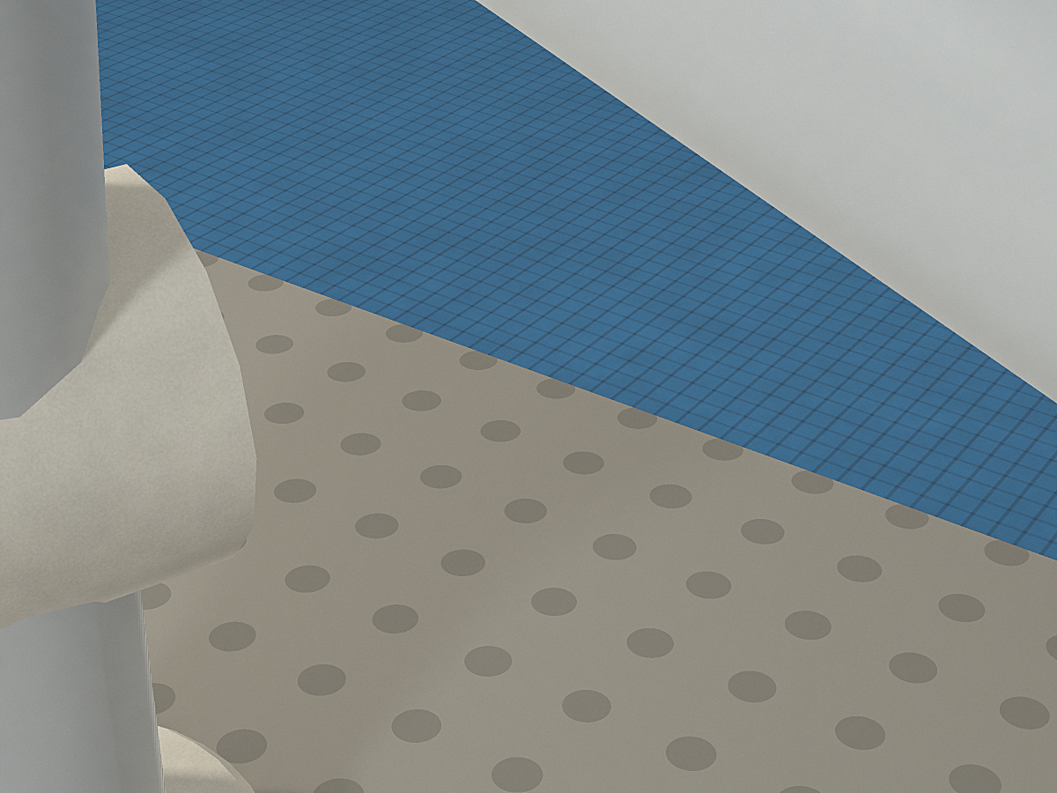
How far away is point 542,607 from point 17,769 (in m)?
0.255

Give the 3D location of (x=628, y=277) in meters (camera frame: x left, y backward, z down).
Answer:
(-0.122, -2.362, -0.145)

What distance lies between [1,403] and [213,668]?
263mm

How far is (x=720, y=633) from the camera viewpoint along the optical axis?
675 mm

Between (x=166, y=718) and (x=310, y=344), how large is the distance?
9.63 inches

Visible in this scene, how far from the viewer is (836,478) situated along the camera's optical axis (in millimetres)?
1996

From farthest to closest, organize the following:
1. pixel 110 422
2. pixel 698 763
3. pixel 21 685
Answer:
pixel 698 763 > pixel 21 685 > pixel 110 422

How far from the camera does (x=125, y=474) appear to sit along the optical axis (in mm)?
429

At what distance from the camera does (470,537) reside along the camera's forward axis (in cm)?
72.2

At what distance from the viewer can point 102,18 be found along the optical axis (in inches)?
121.64

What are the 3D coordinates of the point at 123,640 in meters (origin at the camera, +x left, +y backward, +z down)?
(0.100, -0.478, 0.060)

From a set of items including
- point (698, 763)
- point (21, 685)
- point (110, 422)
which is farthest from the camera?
point (698, 763)

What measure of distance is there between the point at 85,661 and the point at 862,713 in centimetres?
28.2

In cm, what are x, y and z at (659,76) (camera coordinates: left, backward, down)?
(-1.8, -26.7, -4.4)

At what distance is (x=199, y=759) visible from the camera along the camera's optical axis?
569 millimetres

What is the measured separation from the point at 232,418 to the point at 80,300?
0.046m

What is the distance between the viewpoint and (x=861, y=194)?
10.27 inches

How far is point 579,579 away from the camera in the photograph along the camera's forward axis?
70.1cm

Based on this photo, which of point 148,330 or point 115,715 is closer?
point 148,330

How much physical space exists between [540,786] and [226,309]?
33.5 cm

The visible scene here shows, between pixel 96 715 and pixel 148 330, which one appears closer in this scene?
pixel 148 330

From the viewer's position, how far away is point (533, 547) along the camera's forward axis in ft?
2.353

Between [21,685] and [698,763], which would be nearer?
[21,685]
